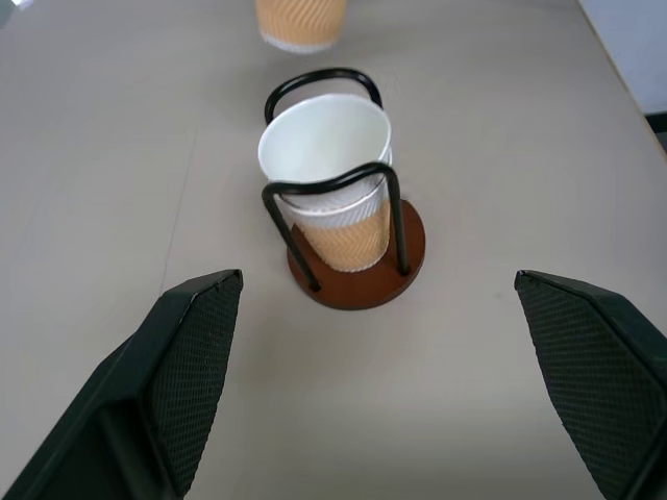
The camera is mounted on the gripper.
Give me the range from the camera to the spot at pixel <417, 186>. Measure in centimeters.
33.5 cm.

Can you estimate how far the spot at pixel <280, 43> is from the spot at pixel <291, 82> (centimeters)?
4.1 cm.

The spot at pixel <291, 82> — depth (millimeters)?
248 mm.

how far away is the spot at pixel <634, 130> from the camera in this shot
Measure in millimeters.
319 mm.

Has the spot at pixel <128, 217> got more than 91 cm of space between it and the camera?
No.

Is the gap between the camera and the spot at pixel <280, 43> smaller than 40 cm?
Yes.

